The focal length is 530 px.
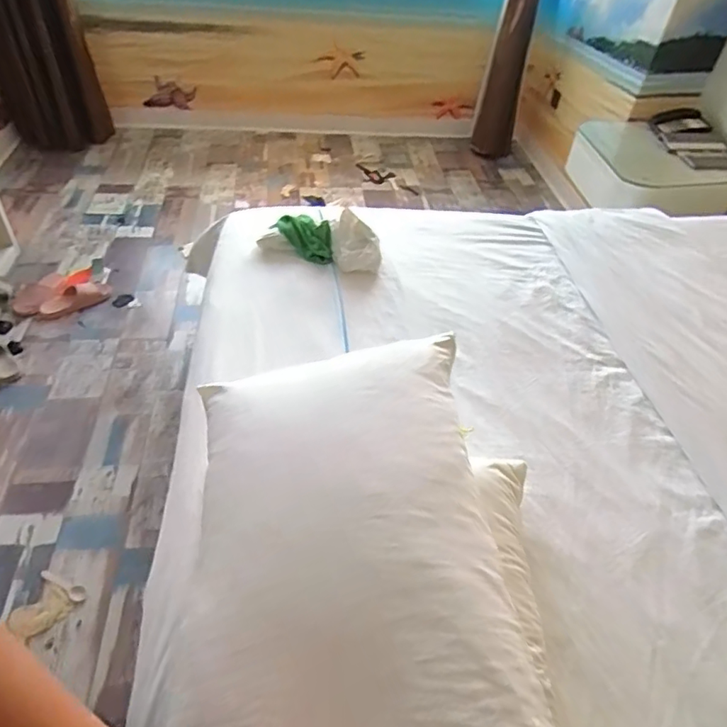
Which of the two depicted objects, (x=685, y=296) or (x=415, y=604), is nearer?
(x=415, y=604)

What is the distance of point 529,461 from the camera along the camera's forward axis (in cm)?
100.0

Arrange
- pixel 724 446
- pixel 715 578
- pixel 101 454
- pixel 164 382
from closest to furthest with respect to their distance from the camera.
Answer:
pixel 715 578 → pixel 724 446 → pixel 101 454 → pixel 164 382

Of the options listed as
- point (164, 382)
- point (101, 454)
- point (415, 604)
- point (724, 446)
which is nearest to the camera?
point (415, 604)

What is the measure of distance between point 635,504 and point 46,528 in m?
1.316

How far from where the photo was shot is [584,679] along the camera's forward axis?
0.760 meters

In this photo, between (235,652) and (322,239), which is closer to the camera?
(235,652)

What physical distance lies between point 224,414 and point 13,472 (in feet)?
3.115

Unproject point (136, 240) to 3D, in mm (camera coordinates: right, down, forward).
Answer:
(-906, -490, 2110)

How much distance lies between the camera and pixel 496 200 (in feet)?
8.371

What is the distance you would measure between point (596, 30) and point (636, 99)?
43.2 cm

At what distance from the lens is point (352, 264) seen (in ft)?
4.395

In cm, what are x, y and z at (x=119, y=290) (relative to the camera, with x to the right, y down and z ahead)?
(-87.0, -25.9, 188.4)

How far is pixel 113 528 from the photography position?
1.323 meters

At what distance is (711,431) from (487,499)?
1.907ft

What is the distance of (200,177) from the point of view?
2.521 m

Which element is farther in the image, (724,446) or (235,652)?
(724,446)

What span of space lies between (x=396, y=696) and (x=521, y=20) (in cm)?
279.0

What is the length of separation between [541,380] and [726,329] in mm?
471

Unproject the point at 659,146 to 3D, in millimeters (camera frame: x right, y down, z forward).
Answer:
(1055, -774, 1886)

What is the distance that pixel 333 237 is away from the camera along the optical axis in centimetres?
135.5

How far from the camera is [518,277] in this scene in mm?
1387

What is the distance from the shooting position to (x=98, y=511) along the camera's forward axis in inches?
52.91
